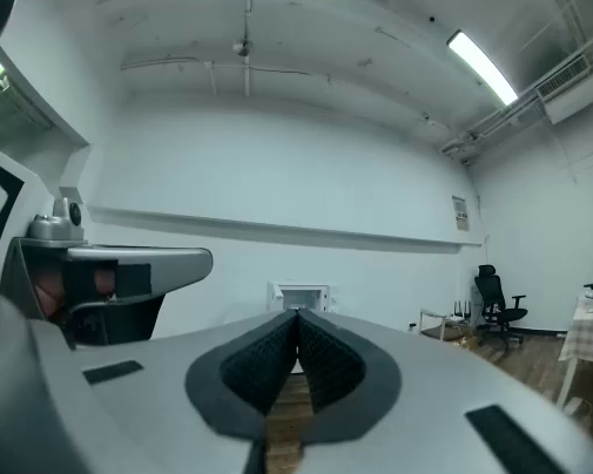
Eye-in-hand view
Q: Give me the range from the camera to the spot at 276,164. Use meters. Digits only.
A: 1.558
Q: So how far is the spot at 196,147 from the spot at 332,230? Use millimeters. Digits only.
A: 1508
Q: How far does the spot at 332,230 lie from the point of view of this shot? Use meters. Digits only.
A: 1.567
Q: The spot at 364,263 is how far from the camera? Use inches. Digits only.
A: 67.7
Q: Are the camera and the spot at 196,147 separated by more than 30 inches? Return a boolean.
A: True
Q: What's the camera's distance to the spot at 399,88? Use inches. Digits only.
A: 58.7
